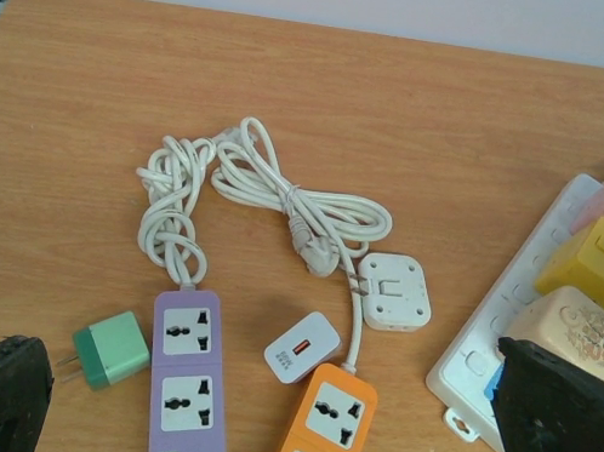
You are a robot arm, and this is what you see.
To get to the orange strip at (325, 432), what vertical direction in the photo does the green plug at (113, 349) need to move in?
down
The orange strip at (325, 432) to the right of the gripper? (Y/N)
Y
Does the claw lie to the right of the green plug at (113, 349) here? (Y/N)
Y
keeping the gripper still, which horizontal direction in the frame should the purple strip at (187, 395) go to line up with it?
right
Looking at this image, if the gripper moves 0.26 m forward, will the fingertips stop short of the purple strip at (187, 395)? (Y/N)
N
